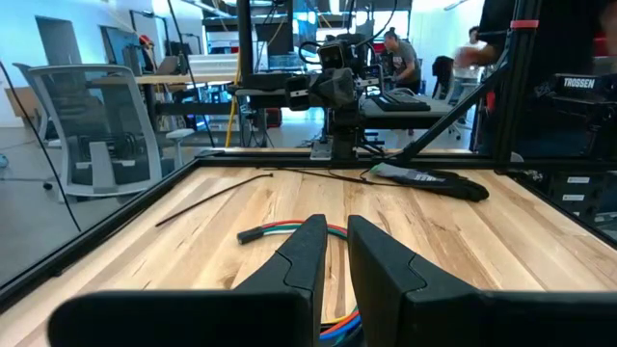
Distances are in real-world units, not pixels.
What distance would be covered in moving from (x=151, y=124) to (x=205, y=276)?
5.374ft

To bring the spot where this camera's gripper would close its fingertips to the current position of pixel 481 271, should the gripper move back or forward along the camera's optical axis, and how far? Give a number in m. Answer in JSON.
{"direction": "forward", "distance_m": 0.275}

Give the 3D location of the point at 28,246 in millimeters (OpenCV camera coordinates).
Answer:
(-1760, 434, 1925)

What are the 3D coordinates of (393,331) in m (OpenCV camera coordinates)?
(0.017, 0.033, 0.065)

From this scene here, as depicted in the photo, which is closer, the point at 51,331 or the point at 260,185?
the point at 51,331

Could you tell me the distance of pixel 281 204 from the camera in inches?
22.94

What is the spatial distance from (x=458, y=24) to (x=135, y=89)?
4013 millimetres

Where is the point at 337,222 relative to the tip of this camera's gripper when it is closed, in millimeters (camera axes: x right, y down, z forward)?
(34, 56, 407)

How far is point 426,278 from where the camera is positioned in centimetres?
6.3

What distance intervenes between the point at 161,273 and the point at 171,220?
15.8 centimetres

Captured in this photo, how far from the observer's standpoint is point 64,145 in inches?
63.38

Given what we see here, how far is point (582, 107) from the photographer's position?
0.759 meters

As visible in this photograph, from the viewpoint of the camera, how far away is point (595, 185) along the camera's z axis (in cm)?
78.5

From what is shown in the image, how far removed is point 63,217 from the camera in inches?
89.82

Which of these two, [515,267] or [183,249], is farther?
[183,249]

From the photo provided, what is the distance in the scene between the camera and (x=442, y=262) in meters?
0.404

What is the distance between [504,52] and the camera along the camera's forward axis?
69.0 cm

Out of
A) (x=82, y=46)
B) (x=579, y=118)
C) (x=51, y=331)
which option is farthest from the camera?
(x=82, y=46)

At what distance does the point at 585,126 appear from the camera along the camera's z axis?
802 mm

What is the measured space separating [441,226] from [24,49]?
191.23 inches

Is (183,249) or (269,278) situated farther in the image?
(183,249)

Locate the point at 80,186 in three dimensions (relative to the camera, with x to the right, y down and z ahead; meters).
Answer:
(-1.228, 0.053, 1.647)

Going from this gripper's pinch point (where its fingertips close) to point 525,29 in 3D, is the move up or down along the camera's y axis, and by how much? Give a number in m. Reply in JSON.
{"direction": "up", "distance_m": 0.326}

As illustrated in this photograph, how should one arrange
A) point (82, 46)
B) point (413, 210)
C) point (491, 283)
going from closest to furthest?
point (491, 283) → point (413, 210) → point (82, 46)

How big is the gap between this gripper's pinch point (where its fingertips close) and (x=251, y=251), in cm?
35.2

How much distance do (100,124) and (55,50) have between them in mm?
3233

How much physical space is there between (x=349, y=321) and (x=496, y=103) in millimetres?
686
